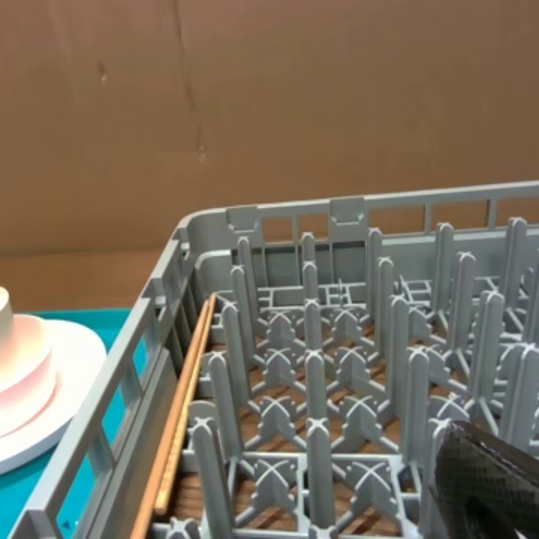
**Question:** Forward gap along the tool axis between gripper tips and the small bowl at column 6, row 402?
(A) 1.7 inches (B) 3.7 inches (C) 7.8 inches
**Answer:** C

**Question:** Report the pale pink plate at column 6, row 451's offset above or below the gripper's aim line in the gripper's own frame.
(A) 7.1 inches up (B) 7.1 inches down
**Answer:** B

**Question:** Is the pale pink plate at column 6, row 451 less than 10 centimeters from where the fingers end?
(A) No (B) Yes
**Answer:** A

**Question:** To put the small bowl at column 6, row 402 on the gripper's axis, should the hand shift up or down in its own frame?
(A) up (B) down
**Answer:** B

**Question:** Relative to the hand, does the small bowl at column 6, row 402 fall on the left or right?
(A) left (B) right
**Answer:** A

